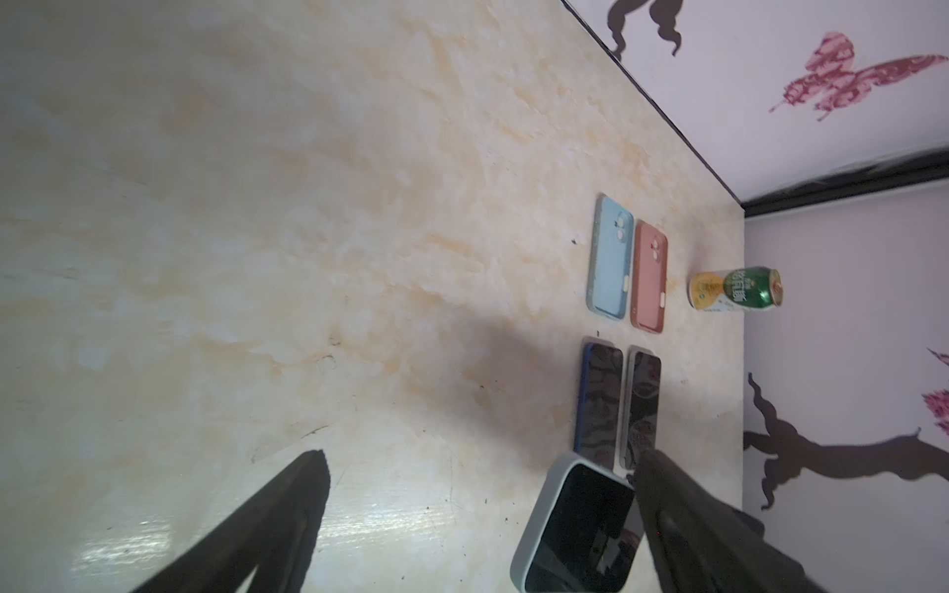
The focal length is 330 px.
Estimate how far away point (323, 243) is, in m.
0.250
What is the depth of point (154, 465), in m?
0.189
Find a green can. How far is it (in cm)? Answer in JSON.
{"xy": [749, 287], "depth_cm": 50.7}
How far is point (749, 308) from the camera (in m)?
0.523
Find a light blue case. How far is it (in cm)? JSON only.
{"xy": [614, 229], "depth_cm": 46.4}
